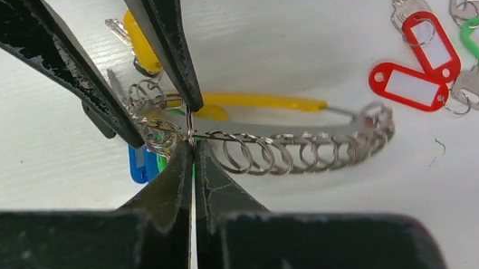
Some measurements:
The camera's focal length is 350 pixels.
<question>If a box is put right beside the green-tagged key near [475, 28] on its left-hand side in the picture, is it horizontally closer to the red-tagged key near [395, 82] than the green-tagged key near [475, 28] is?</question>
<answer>yes</answer>
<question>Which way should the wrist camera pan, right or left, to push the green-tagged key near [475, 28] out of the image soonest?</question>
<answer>left</answer>
